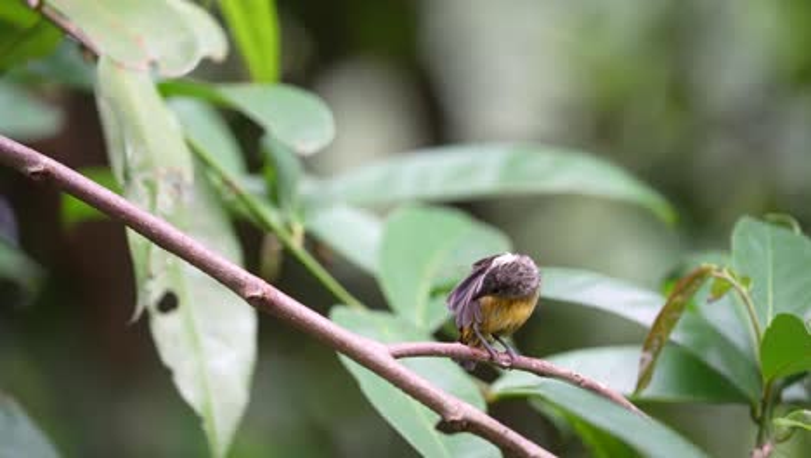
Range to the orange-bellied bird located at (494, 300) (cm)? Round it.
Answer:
About 88 cm.
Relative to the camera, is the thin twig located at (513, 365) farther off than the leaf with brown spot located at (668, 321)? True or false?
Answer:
False.
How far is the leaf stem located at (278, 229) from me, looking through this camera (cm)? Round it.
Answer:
About 123 cm.
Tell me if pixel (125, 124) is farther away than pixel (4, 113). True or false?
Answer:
False.
